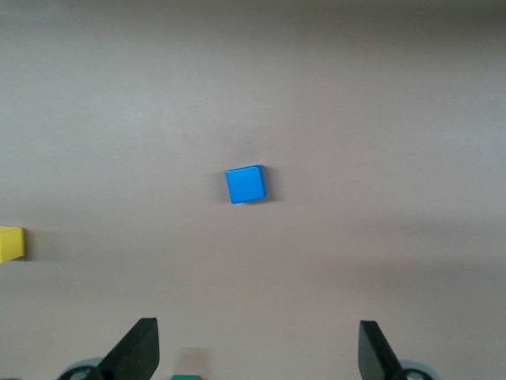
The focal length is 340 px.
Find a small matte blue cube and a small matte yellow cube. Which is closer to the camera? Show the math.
Small matte blue cube: pixel (245, 181), depth ≈ 49.8 cm
Small matte yellow cube: pixel (12, 247), depth ≈ 56.0 cm
Compare the depths: 49.8 < 56.0
Closer: small matte blue cube
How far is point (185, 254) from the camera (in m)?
0.57
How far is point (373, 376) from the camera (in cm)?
12.7
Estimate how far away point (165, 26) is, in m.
0.52
